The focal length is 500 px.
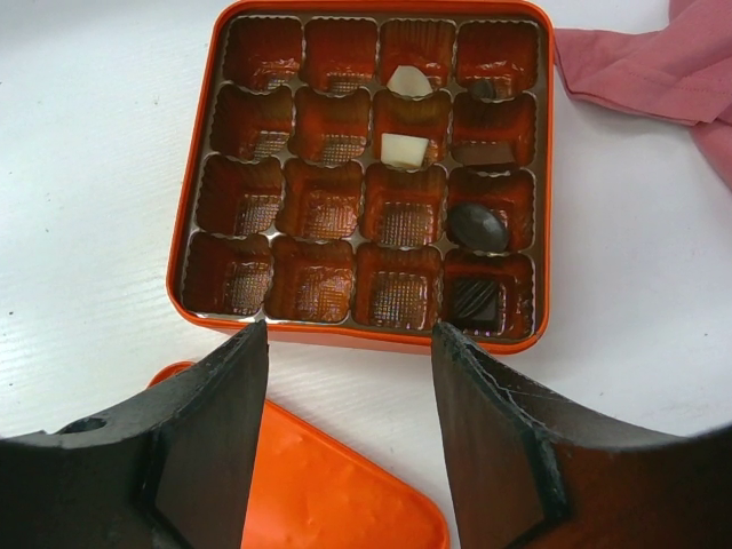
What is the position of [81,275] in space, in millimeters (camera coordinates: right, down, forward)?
(-180, 0, 308)

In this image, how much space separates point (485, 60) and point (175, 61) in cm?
20.8

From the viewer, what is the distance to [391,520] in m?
0.26

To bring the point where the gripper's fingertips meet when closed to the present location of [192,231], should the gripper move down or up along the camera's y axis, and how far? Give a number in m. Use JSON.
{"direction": "up", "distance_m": 0.039}

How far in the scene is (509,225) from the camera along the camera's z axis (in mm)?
271

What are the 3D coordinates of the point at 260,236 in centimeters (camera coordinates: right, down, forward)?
(-5.5, -2.0, 25.5)

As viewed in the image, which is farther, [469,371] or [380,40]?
[380,40]

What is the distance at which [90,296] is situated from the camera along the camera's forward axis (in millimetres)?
304

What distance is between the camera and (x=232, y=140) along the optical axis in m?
0.29

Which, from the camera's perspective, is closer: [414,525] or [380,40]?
[414,525]

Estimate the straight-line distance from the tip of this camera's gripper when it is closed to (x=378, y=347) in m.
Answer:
0.11

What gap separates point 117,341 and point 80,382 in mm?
32

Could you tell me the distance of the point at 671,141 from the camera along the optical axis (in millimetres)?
295

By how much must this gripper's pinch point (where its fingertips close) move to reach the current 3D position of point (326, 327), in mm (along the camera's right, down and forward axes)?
(-13, 7, 77)

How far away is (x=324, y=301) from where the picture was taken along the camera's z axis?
282 mm

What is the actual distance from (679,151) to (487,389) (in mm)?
274

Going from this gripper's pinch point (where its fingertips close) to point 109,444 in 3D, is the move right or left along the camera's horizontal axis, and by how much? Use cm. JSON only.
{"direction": "left", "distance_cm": 2.4}

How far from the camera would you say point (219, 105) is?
0.887ft

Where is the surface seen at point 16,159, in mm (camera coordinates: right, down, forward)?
(-240, -79, 331)

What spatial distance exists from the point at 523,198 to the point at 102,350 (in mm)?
260

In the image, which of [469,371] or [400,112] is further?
[400,112]

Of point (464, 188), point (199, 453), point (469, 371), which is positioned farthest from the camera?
point (464, 188)

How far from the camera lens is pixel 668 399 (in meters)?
0.26

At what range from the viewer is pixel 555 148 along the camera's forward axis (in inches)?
11.82

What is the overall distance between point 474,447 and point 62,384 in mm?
285

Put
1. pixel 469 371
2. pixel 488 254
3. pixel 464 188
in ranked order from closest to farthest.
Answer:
pixel 469 371 < pixel 488 254 < pixel 464 188

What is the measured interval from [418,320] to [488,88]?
14.2 cm
